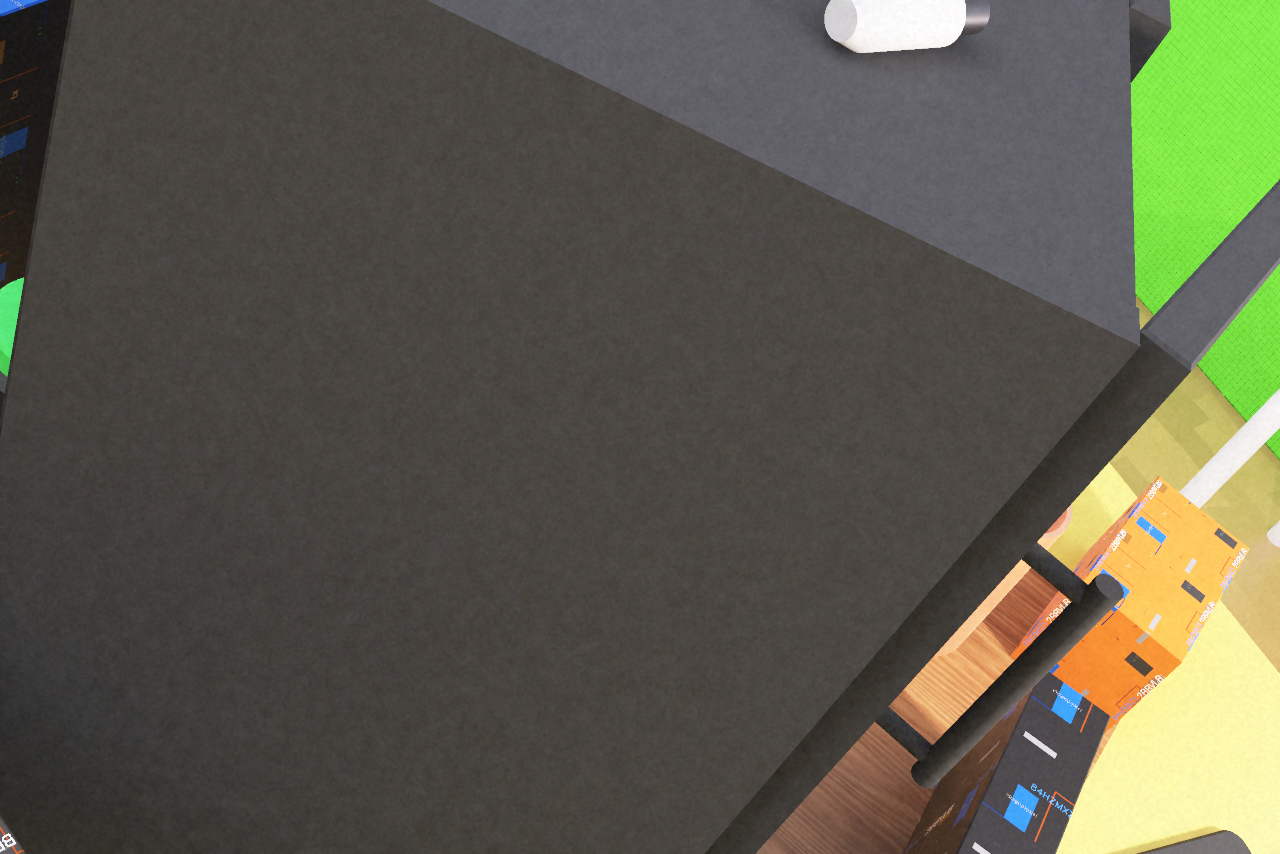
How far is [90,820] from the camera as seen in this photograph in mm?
570

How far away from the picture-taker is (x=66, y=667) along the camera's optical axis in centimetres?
51.2

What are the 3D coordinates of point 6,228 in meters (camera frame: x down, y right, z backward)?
(-0.089, -0.285, -0.728)

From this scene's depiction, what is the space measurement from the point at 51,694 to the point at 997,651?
0.551m

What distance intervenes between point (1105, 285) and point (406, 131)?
0.518ft

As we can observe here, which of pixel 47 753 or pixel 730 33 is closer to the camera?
pixel 730 33

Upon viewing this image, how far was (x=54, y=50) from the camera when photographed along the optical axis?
67.2cm

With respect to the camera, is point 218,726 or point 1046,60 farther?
point 218,726

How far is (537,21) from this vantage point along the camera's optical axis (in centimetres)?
34.1

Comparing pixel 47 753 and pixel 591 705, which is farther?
pixel 47 753

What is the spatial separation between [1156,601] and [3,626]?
603 mm

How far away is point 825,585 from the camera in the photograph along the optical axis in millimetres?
415

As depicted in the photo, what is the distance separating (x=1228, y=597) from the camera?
2.027 metres

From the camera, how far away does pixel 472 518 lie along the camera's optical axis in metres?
0.427

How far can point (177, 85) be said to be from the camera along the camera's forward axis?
1.172 ft

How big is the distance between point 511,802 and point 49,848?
19.6 cm

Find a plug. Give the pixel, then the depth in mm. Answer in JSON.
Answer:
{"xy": [903, 23], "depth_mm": 379}

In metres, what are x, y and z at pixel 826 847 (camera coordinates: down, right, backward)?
(0.201, 0.089, -0.775)
